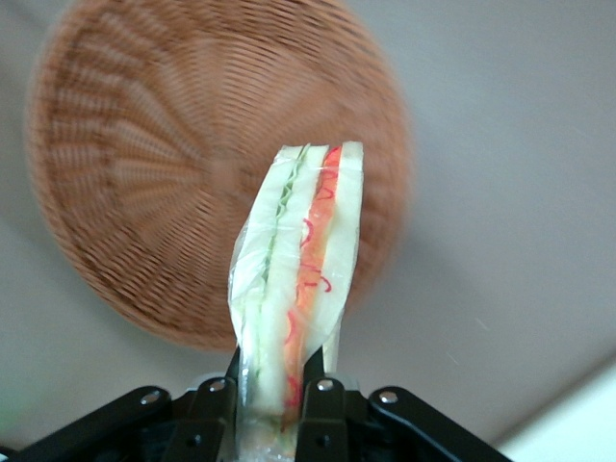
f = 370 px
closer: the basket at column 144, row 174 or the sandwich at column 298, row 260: the sandwich
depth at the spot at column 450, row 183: 11.9 inches
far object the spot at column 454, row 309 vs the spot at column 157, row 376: the spot at column 157, row 376
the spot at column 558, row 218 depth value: 11.7 inches
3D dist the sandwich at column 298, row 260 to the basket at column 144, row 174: 9.4 inches
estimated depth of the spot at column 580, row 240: 11.7 inches
